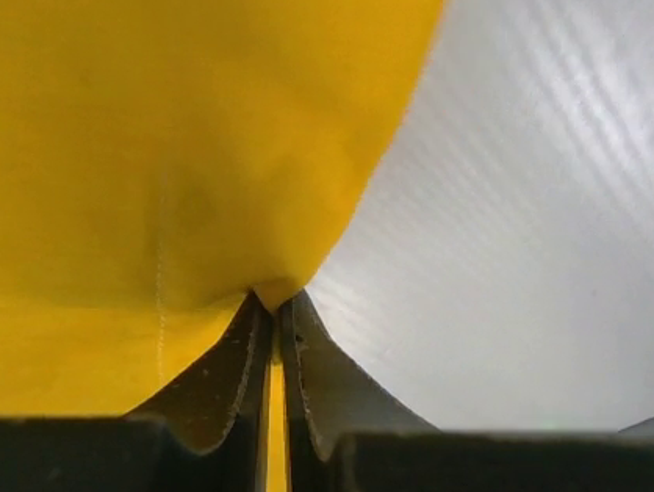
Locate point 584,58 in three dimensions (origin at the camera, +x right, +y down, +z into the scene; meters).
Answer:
(0.048, -0.035, 0.115)

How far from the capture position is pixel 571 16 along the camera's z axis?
0.353 ft

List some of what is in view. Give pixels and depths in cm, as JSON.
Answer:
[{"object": "yellow cloth", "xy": [75, 69], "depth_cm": 9.8}, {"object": "bare dinner table", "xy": [604, 146], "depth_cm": 13.3}]

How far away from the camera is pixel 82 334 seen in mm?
146

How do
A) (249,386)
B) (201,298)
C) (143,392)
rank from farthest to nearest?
(143,392)
(201,298)
(249,386)

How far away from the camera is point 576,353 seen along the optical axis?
0.202 metres

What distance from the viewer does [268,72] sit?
0.342 ft

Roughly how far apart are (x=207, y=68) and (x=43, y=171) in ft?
0.122

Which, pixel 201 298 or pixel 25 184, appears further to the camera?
pixel 201 298

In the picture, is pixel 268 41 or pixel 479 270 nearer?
pixel 268 41

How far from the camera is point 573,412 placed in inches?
9.41

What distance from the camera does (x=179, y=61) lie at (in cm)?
10.0

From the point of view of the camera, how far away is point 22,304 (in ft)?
0.440

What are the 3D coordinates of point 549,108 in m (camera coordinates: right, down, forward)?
(0.044, -0.027, 0.123)

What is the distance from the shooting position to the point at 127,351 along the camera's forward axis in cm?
15.4

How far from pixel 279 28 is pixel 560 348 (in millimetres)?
145

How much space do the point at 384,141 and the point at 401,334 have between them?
7.0 cm

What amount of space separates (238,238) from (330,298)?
0.033m
